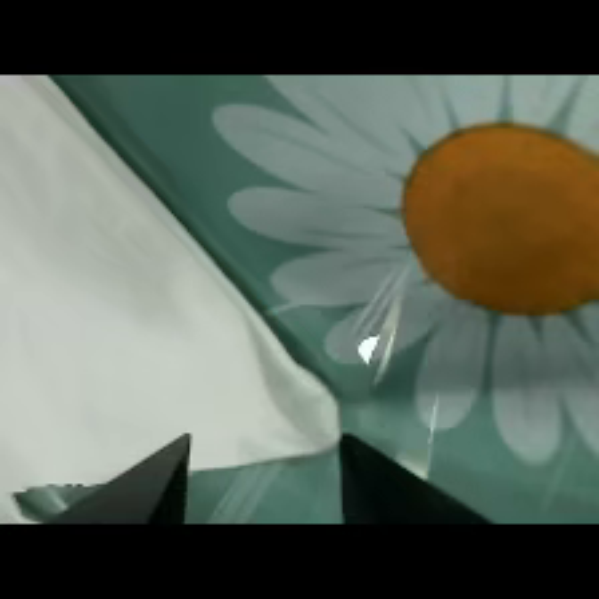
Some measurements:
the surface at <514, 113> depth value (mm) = 108
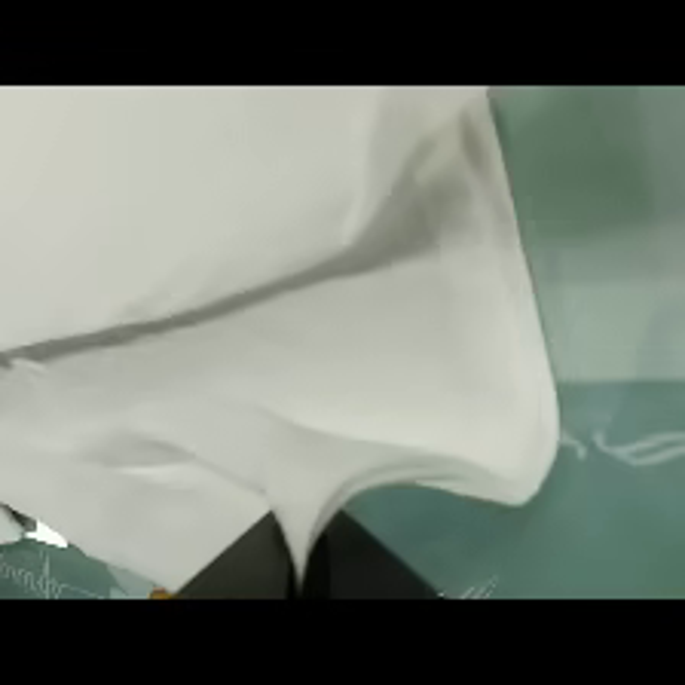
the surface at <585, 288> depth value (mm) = 204
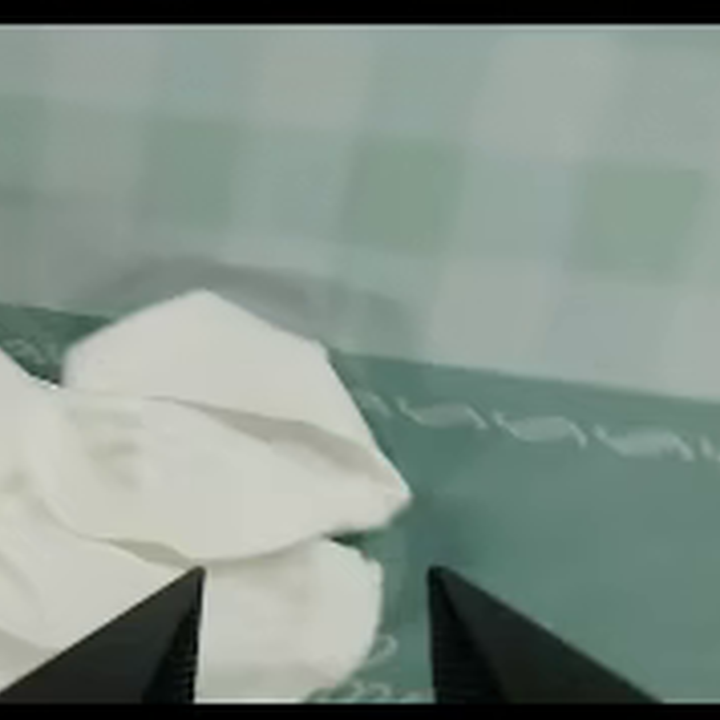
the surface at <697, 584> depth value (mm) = 340
